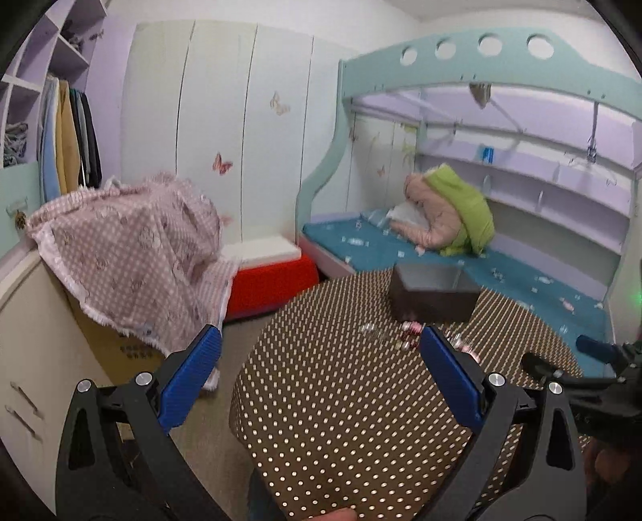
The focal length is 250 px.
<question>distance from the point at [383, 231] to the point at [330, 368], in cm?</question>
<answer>149.7 centimetres</answer>
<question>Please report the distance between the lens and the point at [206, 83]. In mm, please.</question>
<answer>1013 millimetres</answer>
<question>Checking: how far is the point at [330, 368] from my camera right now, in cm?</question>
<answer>28.4 centimetres</answer>
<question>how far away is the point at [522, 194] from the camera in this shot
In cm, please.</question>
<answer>123.7 centimetres</answer>
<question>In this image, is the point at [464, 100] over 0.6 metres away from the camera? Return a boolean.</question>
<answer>True</answer>
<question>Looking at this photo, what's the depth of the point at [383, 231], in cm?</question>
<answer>168.3 centimetres</answer>
